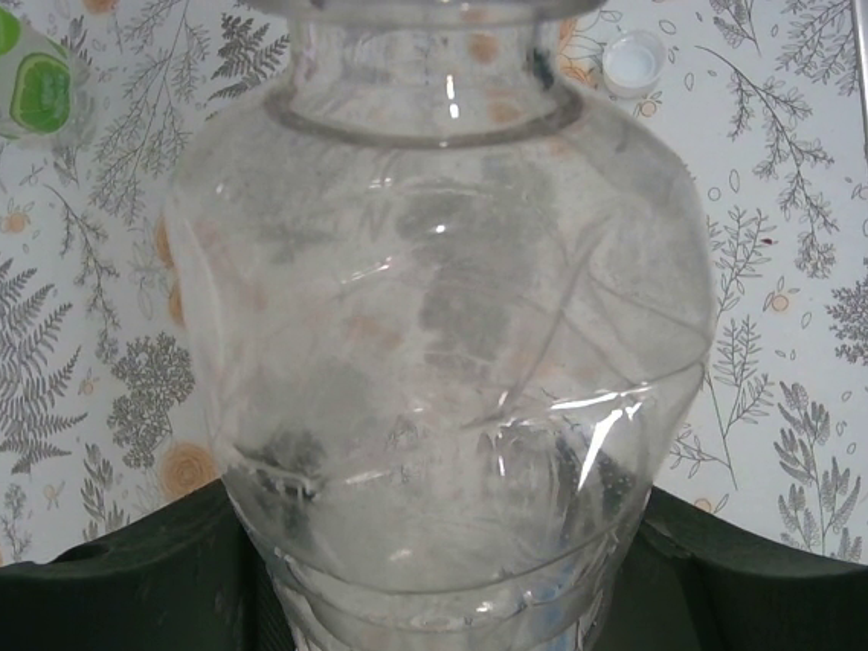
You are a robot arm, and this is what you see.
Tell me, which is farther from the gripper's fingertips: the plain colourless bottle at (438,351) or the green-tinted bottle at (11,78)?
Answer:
The green-tinted bottle
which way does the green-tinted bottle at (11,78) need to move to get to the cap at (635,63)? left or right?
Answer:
Right
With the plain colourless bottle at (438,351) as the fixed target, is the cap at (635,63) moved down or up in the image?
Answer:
Down
